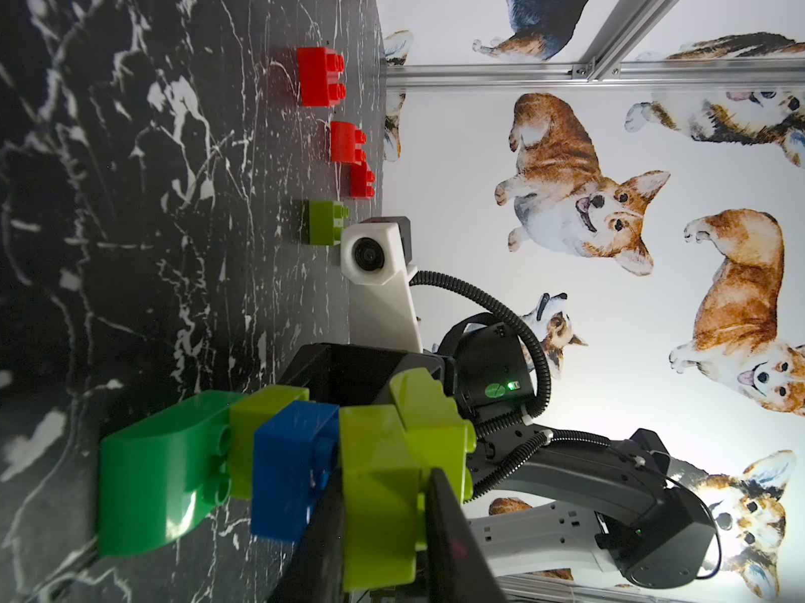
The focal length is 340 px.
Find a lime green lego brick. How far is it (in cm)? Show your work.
Location: (381, 470)
Endpoints: (344, 498), (418, 496)
Size in pixels = sqrt((418 - 344)^2 + (498 - 496)^2) = 74 px
Physical size ≈ 1.8 cm
Depth = focal length * physical size / size in pixels = 340 * 1.8 / 74 = 8.3 cm
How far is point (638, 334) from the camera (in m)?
0.718
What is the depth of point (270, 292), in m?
0.196
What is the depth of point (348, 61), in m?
0.351
